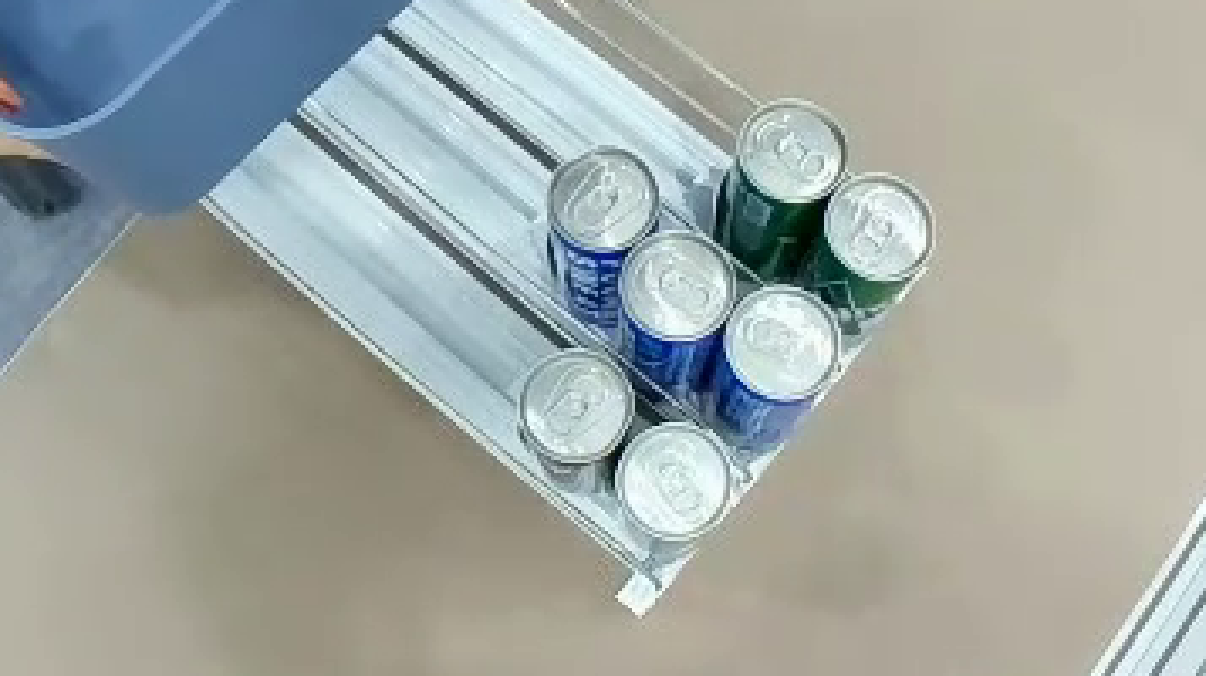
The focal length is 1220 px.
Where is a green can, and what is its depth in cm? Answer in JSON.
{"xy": [792, 150], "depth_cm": 54.9}
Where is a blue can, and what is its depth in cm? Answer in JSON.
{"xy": [680, 282], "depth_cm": 53.2}
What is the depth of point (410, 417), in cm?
66.2
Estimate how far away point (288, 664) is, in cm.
63.0
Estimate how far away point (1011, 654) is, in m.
0.631
